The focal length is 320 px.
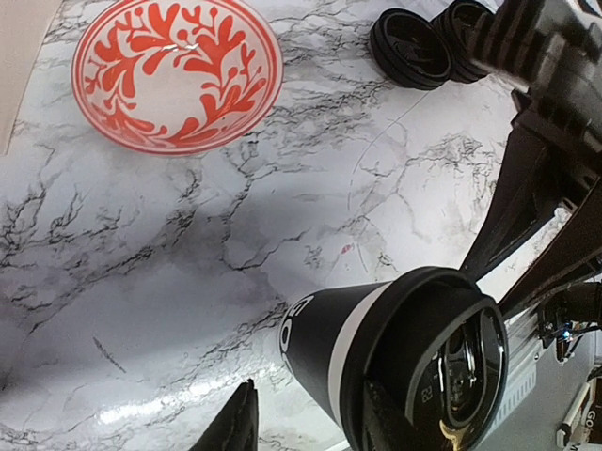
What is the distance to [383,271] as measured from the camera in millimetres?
241

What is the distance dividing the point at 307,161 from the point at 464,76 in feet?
0.730

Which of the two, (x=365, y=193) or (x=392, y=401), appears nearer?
(x=392, y=401)

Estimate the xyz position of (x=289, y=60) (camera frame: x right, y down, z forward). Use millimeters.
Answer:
(-15, -138, 231)

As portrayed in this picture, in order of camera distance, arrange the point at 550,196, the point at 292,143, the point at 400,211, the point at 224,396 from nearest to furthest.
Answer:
1. the point at 550,196
2. the point at 224,396
3. the point at 292,143
4. the point at 400,211

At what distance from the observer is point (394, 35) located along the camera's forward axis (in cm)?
26.1

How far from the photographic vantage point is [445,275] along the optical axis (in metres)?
0.114

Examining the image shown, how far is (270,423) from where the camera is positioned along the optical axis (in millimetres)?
190

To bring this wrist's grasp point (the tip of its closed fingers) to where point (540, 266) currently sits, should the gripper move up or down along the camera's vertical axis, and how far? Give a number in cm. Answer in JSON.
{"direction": "up", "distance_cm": 3.9}

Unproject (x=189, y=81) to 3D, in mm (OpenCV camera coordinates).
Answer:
(-77, -98, 182)

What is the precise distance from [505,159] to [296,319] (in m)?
0.136

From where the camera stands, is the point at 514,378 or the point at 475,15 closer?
the point at 475,15

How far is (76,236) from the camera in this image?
0.157 meters

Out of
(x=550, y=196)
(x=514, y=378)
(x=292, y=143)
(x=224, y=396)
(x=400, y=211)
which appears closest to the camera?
(x=550, y=196)

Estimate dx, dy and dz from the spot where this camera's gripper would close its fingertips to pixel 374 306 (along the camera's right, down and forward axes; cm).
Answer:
(2.2, -2.7, 1.3)

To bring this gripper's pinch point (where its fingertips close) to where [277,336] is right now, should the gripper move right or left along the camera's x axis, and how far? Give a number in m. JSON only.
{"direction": "left", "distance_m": 0.021}

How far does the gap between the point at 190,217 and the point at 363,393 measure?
14.6 cm

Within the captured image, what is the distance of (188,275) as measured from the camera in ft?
0.602

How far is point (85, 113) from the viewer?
0.379 ft

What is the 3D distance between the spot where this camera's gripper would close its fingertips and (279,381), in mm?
116

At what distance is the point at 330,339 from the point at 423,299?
40 millimetres

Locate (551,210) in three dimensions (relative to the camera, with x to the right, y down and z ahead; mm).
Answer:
(135, -12, 140)

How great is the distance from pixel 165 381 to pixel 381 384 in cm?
14.5

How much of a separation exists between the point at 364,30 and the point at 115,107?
0.800ft

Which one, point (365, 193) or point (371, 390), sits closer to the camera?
point (371, 390)

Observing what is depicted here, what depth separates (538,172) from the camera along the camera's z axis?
11.5cm

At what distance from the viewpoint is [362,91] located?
10.10 inches
